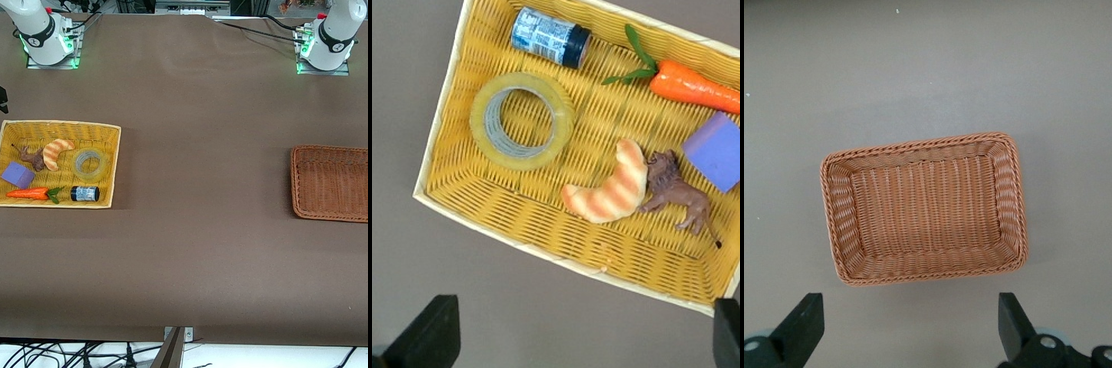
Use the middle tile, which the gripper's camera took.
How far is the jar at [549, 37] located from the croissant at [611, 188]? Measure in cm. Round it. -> 18 centimeters.
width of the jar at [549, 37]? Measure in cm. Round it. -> 4 centimeters.
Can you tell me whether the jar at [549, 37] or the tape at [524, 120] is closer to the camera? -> The jar.
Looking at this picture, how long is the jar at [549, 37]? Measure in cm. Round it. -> 8 centimeters.
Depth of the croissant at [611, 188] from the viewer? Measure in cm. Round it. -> 51 centimeters.
